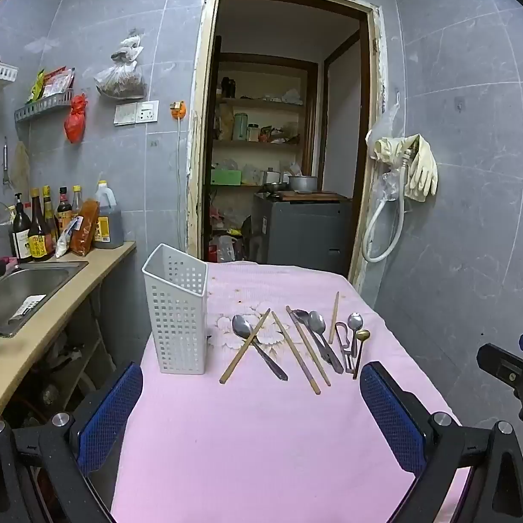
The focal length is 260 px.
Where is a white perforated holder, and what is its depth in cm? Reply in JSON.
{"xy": [176, 315], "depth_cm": 32.9}
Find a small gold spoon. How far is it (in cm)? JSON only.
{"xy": [362, 336], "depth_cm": 48.6}
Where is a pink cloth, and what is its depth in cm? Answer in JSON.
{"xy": [255, 439], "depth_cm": 28.2}
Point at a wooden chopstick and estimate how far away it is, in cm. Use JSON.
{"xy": [245, 347], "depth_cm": 44.1}
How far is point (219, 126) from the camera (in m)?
1.833
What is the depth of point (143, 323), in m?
1.101
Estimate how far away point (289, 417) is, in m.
0.317
